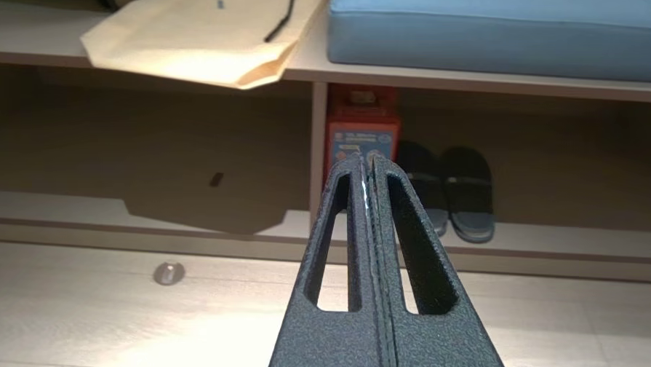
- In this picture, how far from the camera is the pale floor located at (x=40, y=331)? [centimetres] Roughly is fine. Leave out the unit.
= 81
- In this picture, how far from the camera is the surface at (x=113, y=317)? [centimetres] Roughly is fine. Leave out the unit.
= 84
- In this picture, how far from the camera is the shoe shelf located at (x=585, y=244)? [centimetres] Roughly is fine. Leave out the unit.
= 92
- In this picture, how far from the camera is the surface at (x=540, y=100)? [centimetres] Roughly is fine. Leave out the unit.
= 124
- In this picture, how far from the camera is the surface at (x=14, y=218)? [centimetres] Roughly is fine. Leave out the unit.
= 91
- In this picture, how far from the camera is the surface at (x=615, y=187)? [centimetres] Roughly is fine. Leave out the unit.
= 105
